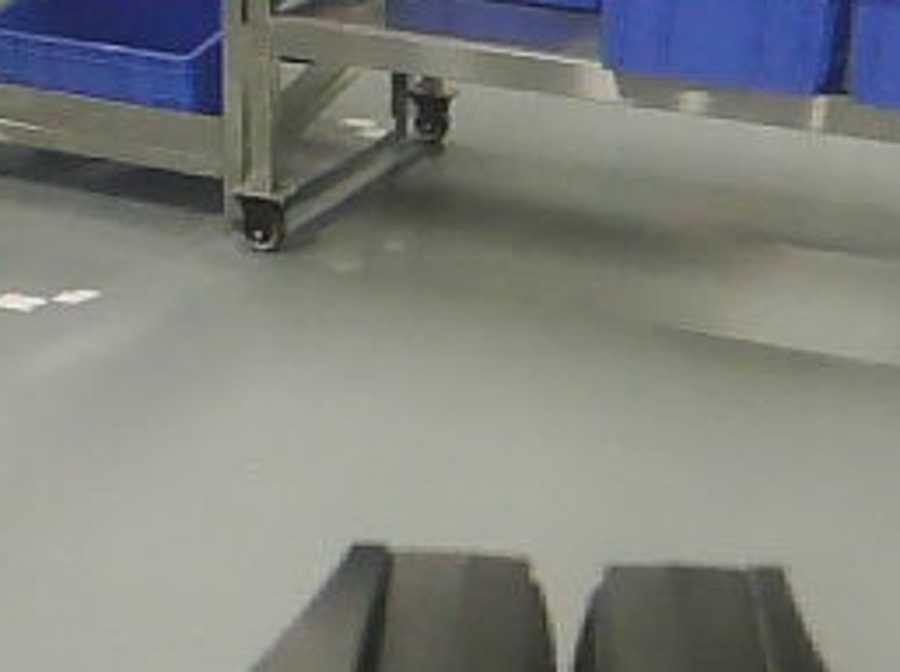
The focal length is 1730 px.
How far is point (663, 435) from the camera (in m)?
2.296
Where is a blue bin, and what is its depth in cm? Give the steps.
Position in the image: (702, 8)
Endpoints: (607, 0), (844, 21)
Size in the image = sqrt((844 - 607)**2 + (21 - 0)**2) = 238 px
True size ~ 32.8 cm
Distance from the camera = focal length * true size / size in the image = 1730 * 32.8 / 238 = 238.4 cm
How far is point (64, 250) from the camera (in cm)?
264.6
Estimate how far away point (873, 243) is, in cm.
292.3
